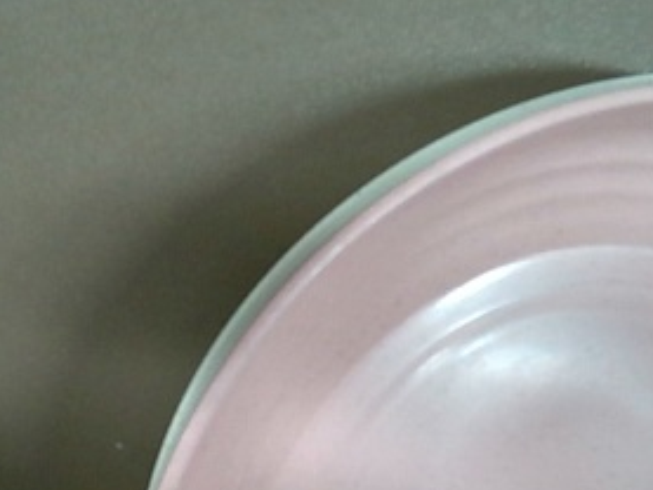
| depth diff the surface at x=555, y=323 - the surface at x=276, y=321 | 2.5cm |
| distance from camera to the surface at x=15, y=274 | 17.0cm |
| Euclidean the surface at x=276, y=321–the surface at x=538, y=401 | 5.7cm |
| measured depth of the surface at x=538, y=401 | 17.2cm |
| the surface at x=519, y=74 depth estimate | 18.5cm |
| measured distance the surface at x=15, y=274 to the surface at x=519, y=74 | 10.4cm |
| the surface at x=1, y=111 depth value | 16.5cm |
